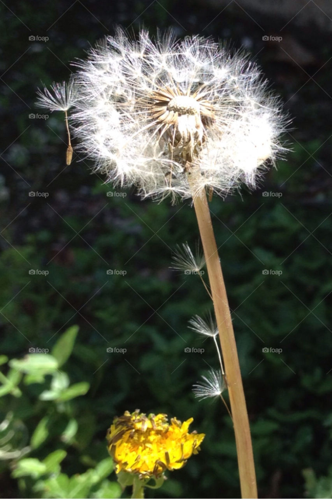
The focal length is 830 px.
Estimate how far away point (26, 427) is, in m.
0.24
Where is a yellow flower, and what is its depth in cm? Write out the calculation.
Pixel: (150, 443)
Edge pixels: (108, 443), (200, 443)
Apparent size = 200 - 108 = 92 px
Real size: about 1.9 cm
Distance = focal length * real size / apparent size = 830 * 1.9 / 92 = 17.1 cm
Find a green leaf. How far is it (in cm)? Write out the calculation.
Pixel: (35, 363)
Edge pixels: (9, 363), (57, 363)
Apparent size = 57 - 9 = 48 px
Real size: about 1.3 cm
Distance = focal length * real size / apparent size = 830 * 1.3 / 48 = 22.5 cm
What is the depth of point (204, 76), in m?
0.18
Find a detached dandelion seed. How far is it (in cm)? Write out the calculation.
Pixel: (60, 103)
Edge pixels: (56, 84), (69, 163)
Apparent size = sqrt((69 - 56)^2 + (163 - 84)^2) = 80 px
Real size: about 1.7 cm
Distance = focal length * real size / apparent size = 830 * 1.7 / 80 = 17.6 cm
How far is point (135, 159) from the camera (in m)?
0.17
